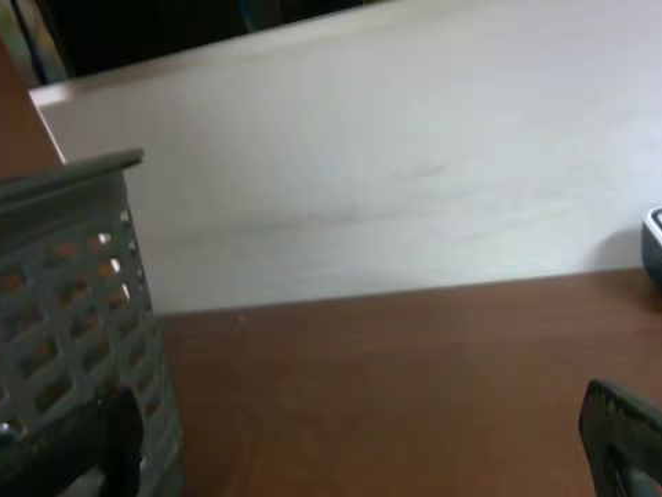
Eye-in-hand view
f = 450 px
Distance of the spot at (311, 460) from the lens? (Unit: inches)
~15.4 inches
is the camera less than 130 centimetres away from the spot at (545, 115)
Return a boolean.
true
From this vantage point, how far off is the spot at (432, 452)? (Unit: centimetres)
~36.7 centimetres
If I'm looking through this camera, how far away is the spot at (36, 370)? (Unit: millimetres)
~250 millimetres
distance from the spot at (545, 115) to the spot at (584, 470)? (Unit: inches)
~15.8 inches
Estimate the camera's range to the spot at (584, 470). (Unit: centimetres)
~31.5 centimetres
